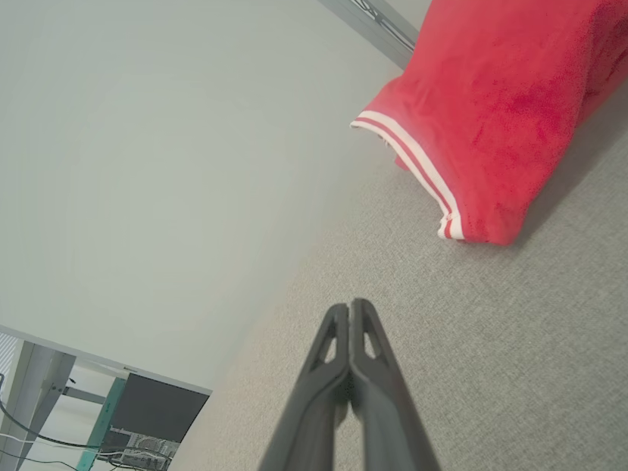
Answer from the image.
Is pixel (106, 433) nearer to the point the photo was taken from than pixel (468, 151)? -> no
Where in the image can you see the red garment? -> (513, 90)
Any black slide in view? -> no
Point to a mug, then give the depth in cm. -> This image doesn't seem to have a mug in it.
